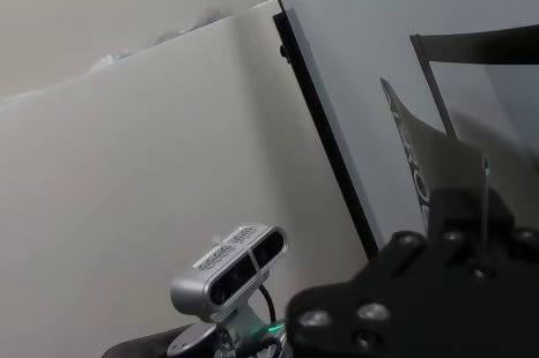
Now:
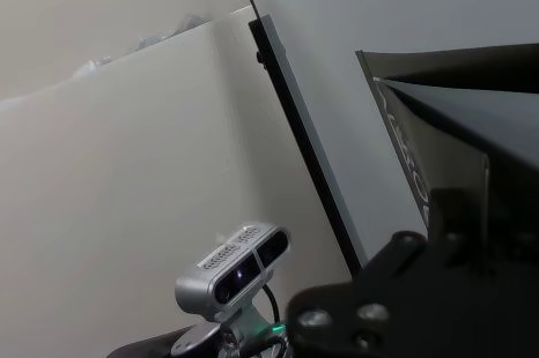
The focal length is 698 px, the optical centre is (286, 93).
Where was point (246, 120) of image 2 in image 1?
[266, 114]
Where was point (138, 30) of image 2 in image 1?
[156, 24]
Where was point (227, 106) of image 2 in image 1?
[246, 100]
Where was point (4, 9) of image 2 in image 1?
[23, 4]
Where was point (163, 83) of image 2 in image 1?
[183, 77]
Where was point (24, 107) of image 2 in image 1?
[45, 101]
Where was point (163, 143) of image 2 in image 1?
[183, 137]
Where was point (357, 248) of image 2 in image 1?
[380, 240]
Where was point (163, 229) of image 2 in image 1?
[183, 222]
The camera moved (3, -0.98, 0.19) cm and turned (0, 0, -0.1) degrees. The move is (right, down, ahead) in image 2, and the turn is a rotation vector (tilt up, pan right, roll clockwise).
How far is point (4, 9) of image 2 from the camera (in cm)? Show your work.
Same point in image 1: (23, 4)
Lens distortion: small
Without the rotation = (23, 4) rotated by (0, 0, 0.1) degrees = (23, 4)
Disparity in x = 23 − 4 = 19 px
Pixels from centre = 23 − 286 = -263 px
Depth = (focal length × move right − pixels from centre × move ahead) / disparity = (698 × 3 − (-263) × 0.19) / 19 = (2094 − (-49.97)) / 19 = 2143.97 / 19 = 112.8 cm
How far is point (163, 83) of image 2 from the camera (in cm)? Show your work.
Same point in image 1: (183, 77)
Lens distortion: small
Without the rotation = (183, 77) rotated by (0, 0, 0.1) degrees = (183, 77)
Disparity in x = 183 − 163 = 20 px
Pixels from centre = 183 − 286 = -103 px
Depth = (focal length × move right − pixels from centre × move ahead) / disparity = (698 × 3 − (-103) × 0.19) / 20 = (2094 − (-19.57)) / 20 = 2113.57 / 20 = 105.7 cm
